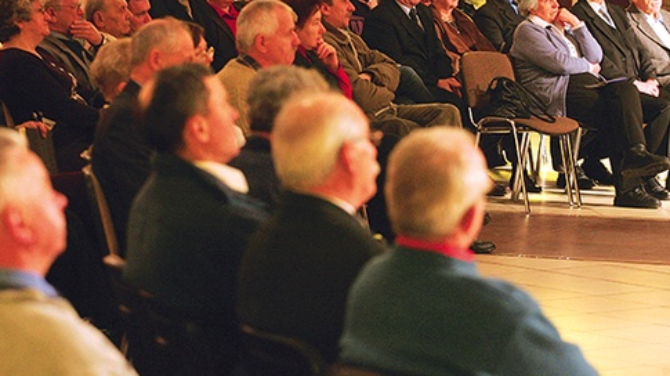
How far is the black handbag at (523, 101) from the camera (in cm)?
1185.9
